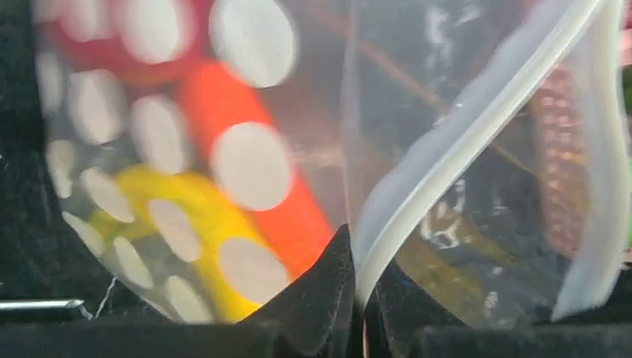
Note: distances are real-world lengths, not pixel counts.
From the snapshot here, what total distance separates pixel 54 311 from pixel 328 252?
25.5cm

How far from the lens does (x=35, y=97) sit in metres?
0.283

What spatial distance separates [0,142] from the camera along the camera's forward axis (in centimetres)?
28.2

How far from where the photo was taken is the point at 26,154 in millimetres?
288

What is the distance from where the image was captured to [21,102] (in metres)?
0.282

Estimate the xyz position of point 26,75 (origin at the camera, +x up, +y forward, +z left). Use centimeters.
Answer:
(5.5, 28.0, 15.1)

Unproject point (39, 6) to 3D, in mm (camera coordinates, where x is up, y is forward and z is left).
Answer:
(89, 272, 141)

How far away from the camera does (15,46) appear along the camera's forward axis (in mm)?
275

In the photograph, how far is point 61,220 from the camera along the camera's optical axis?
0.302 meters

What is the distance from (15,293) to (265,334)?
318mm

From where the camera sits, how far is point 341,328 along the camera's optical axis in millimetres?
80

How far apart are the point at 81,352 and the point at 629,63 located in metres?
0.533

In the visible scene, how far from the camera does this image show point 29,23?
27.5 centimetres

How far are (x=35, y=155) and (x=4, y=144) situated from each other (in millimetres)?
15

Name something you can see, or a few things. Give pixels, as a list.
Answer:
- yellow banana [187, 216]
- orange carrot [283, 219]
- zipper [489, 104]
